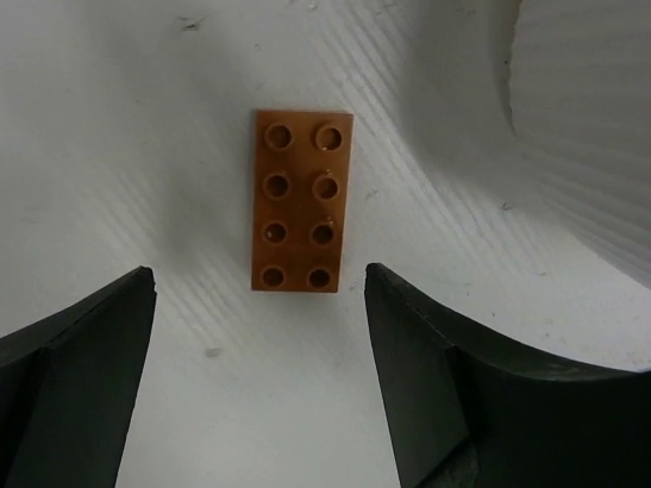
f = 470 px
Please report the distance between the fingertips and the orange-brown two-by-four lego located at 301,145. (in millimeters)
44 millimeters.
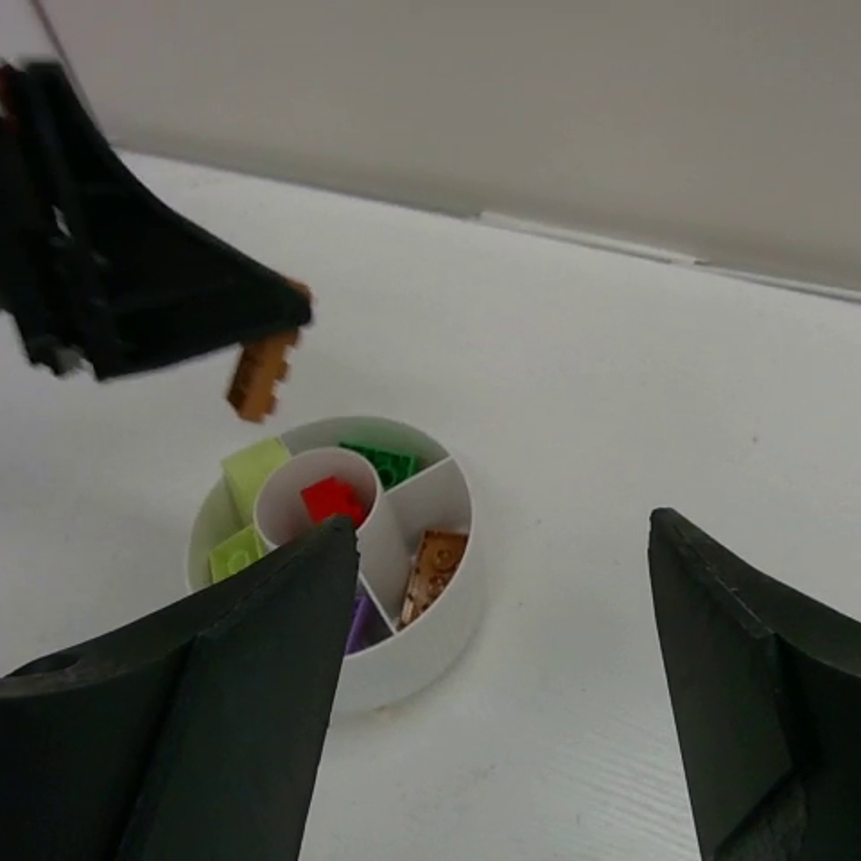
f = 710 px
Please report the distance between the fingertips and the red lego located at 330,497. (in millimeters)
229 millimeters.
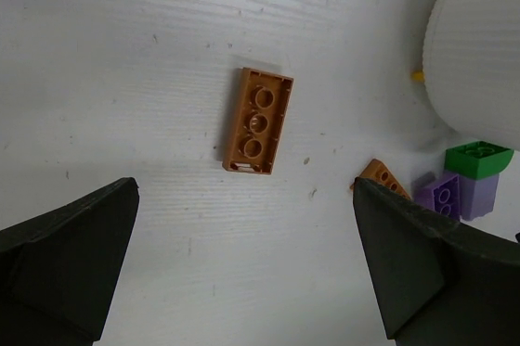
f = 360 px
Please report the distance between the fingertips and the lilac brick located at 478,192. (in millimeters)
256 millimeters.
